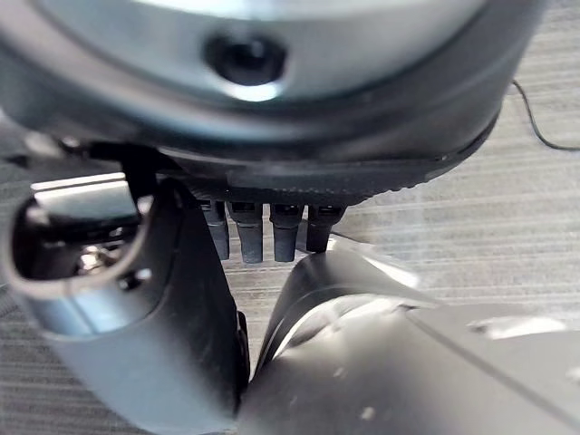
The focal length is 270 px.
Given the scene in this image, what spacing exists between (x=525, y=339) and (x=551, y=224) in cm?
56.7

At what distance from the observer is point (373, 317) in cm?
8.4

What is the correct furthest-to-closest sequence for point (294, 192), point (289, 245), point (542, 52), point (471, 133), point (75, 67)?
point (542, 52), point (289, 245), point (294, 192), point (471, 133), point (75, 67)

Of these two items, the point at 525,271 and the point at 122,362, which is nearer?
the point at 122,362

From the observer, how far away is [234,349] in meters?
0.072

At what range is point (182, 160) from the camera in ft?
0.191

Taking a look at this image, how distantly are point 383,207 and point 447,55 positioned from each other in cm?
48.2

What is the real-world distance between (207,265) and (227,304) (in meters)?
0.014

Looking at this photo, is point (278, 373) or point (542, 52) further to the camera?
point (542, 52)

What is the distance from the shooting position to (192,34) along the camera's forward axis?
0.127 ft

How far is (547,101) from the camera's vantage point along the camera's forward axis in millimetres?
474

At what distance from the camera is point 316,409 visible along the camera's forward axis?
2.45 inches

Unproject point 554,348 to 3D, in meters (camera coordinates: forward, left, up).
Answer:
(0.066, -0.064, -0.029)

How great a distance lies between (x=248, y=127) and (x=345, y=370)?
0.062 meters

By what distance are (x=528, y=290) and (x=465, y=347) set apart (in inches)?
22.01

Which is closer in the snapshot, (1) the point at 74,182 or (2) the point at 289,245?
(1) the point at 74,182

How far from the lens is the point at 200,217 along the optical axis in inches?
2.58

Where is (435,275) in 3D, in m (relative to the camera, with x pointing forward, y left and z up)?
(0.493, -0.263, -0.086)

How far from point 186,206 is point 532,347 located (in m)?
0.089

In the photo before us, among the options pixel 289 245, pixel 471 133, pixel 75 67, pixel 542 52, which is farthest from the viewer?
pixel 542 52

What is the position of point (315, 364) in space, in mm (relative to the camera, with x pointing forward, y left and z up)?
(73, -7, -37)

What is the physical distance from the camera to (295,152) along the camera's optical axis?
2.19 inches

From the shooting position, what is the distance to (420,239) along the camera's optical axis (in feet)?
1.627
